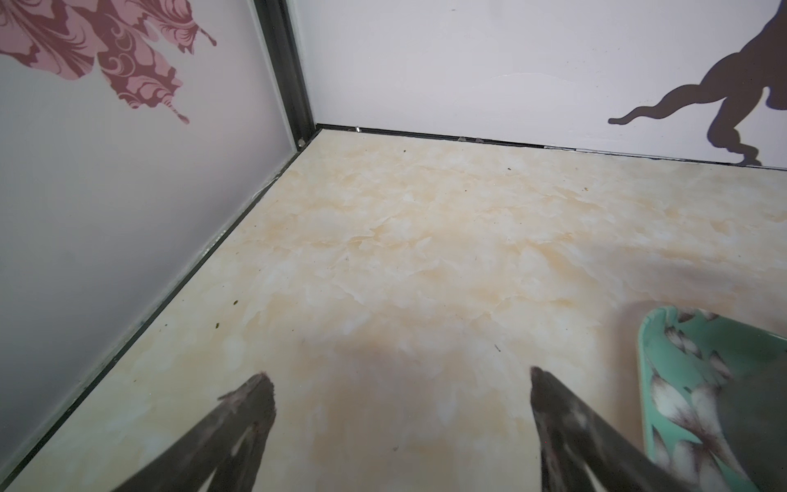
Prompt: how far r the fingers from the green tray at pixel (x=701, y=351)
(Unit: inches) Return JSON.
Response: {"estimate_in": 9.1}

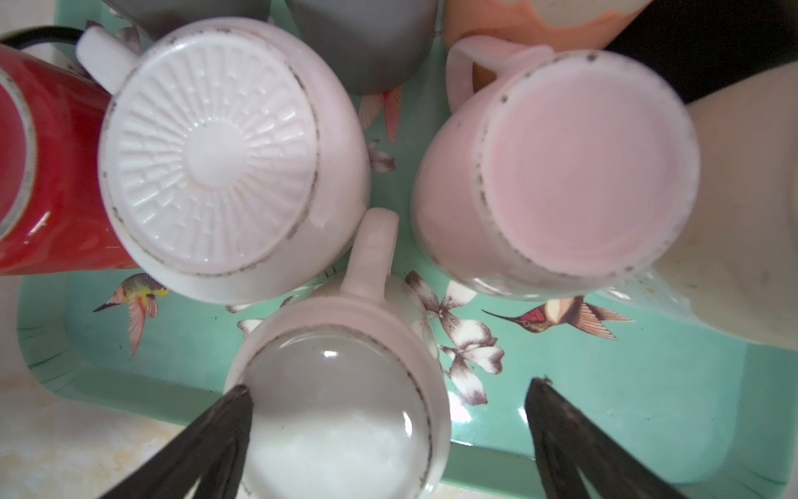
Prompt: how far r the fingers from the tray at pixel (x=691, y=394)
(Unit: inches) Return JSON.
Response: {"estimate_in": 7.6}

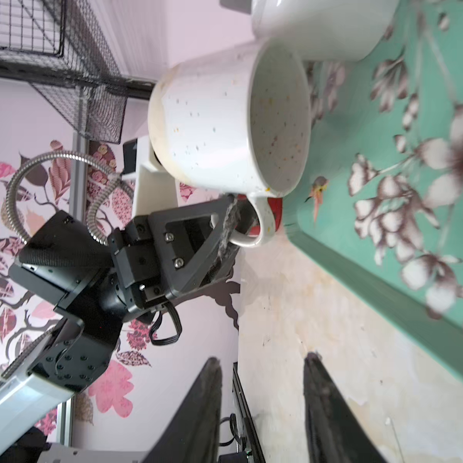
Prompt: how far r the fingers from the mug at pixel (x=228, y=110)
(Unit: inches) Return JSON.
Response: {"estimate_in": 4.8}

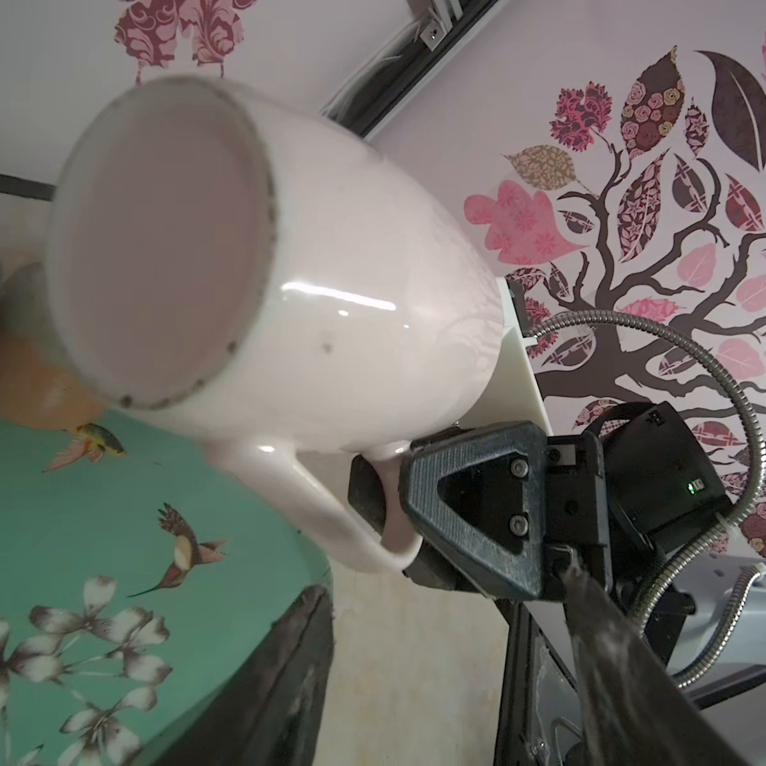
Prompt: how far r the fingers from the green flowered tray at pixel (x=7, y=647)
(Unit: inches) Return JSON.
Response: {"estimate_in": 11.1}

